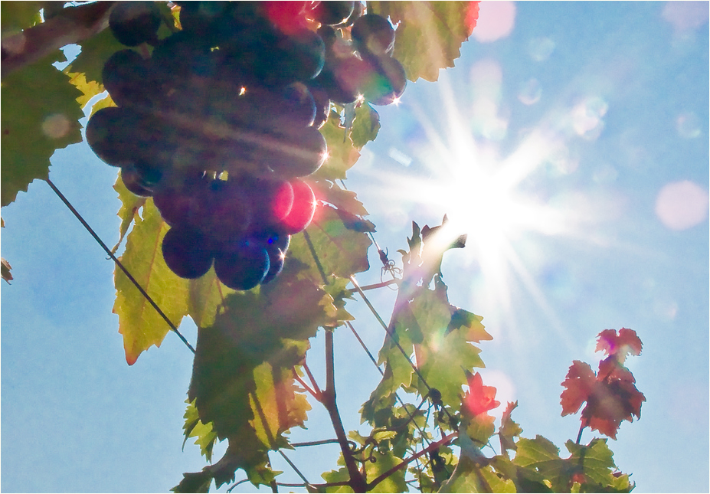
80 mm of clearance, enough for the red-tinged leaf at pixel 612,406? Yep
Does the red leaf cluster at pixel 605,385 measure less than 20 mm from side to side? Nope
